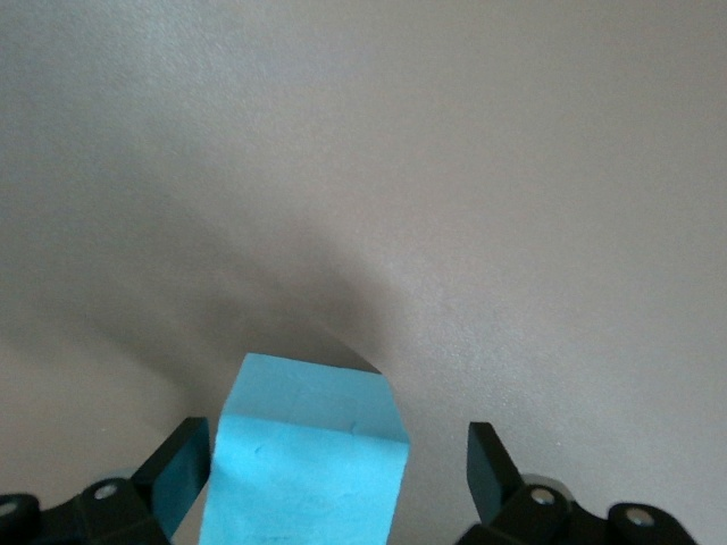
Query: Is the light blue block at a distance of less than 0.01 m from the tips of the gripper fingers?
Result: Nope
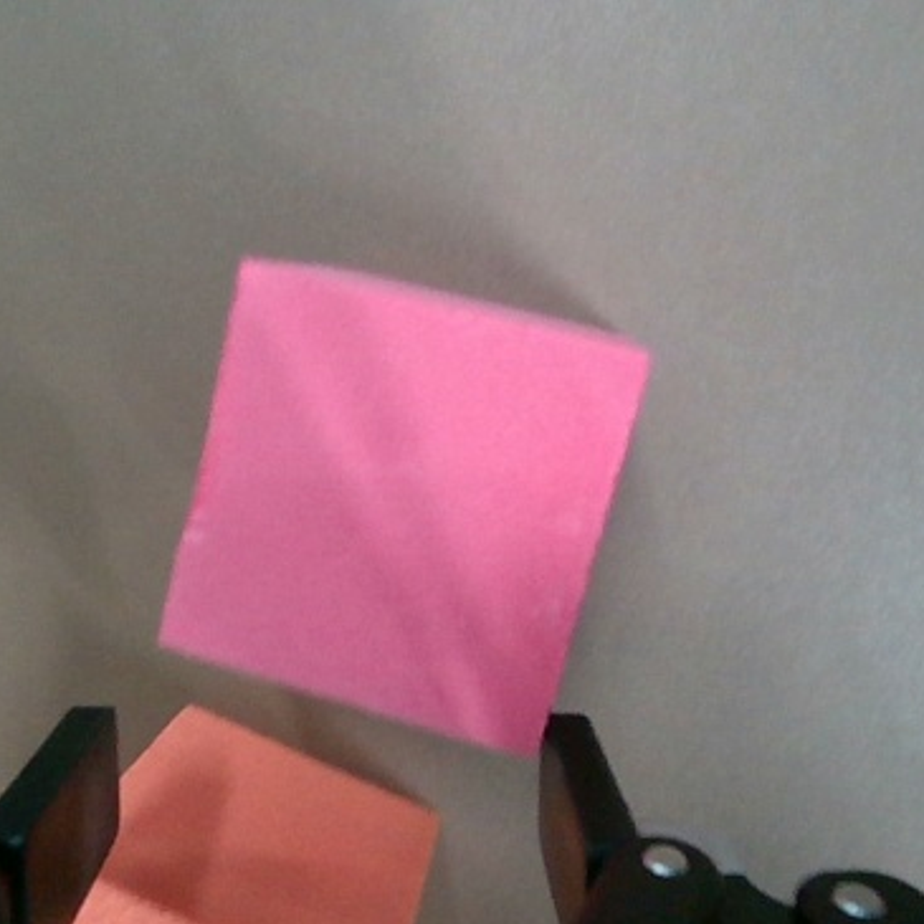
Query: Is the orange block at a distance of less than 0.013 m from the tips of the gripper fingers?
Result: Nope
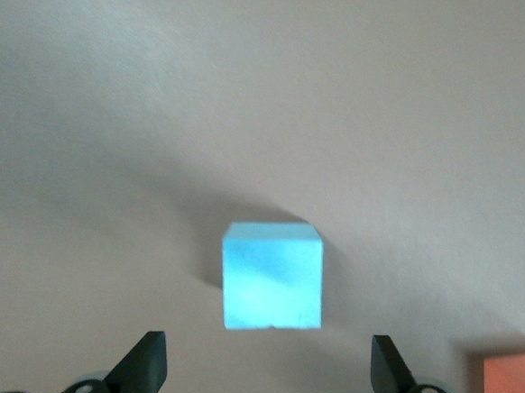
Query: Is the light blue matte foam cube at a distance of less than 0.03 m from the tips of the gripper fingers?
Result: Nope
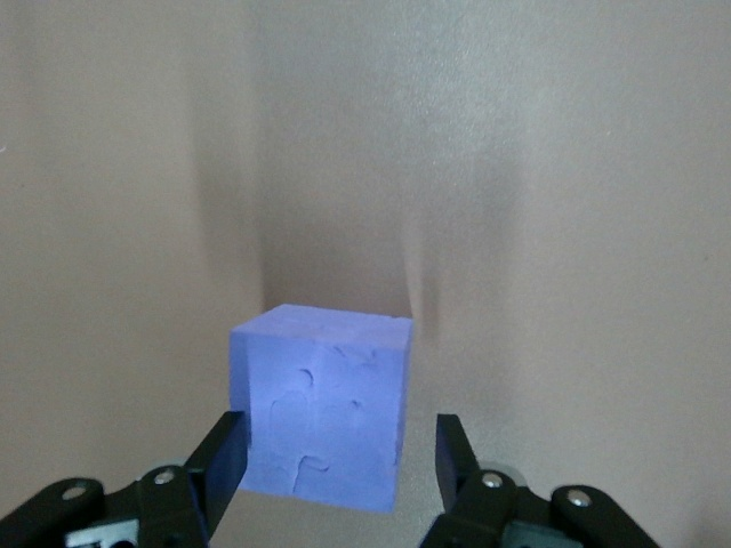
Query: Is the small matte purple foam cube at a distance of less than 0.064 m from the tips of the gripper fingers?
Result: Yep
